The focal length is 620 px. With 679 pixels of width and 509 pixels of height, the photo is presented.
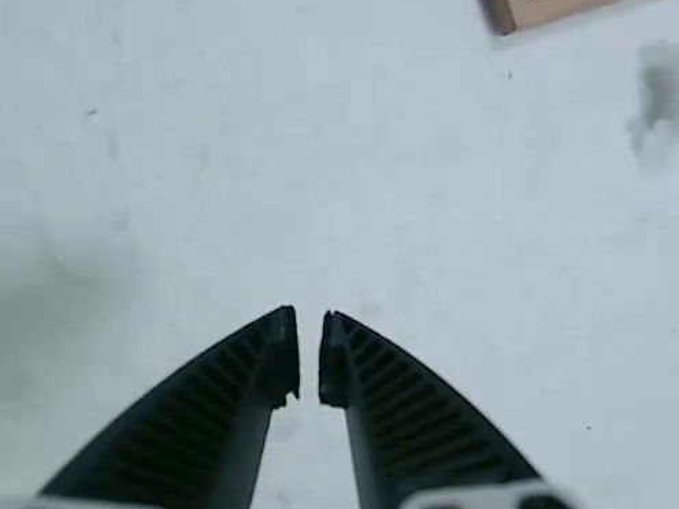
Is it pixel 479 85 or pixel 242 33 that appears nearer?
pixel 242 33

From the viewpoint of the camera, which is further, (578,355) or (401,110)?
(578,355)

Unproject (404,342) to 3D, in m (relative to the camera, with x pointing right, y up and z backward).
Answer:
(0.022, -0.030, -0.211)

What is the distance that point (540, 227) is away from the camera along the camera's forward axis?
233mm

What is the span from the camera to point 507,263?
22.7cm

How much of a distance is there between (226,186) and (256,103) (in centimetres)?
2.8

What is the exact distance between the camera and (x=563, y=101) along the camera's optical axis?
0.780ft

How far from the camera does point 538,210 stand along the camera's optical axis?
0.233 metres

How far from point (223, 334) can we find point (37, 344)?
1.98 inches

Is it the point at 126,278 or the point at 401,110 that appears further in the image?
the point at 401,110

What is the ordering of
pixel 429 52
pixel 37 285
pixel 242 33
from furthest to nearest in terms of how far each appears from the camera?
pixel 429 52, pixel 242 33, pixel 37 285

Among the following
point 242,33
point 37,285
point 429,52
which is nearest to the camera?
point 37,285

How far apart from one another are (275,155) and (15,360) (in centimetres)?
9.3

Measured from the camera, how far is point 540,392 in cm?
23.2

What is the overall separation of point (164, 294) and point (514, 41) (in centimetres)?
15.6

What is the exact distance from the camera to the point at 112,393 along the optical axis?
176mm

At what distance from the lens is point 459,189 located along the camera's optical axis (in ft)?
0.721

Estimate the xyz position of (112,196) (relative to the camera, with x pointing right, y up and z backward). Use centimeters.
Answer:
(-6.5, 1.7, -17.6)

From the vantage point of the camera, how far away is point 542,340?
23.3 centimetres

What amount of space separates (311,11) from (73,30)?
7.3 centimetres

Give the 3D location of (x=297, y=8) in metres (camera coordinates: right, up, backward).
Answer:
(-0.013, 0.079, -0.197)

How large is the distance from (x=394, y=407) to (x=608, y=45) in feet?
0.679

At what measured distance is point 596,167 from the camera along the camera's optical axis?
244mm
